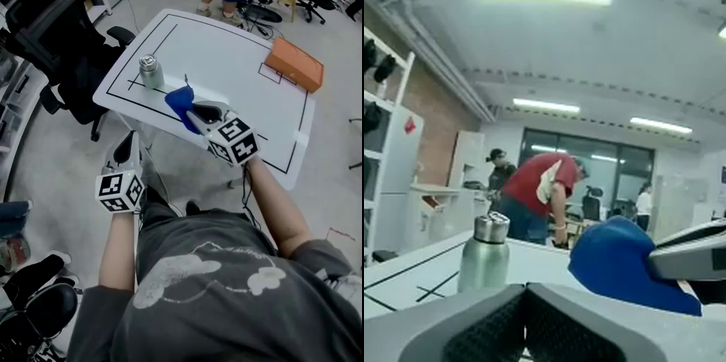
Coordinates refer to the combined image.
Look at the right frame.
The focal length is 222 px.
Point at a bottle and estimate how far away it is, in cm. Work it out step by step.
Location: (485, 253)
Edge pixels: (462, 250), (508, 254)
Apparent size = √((508 - 462)² + (254 - 250)²) = 46 px
Actual size ≈ 7.0 cm
Distance from the camera = focal length × actual size / apparent size = 222 × 7.0 / 46 = 33.8 cm
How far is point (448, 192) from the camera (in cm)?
329.1
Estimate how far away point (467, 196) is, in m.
4.09
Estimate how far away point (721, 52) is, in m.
1.96
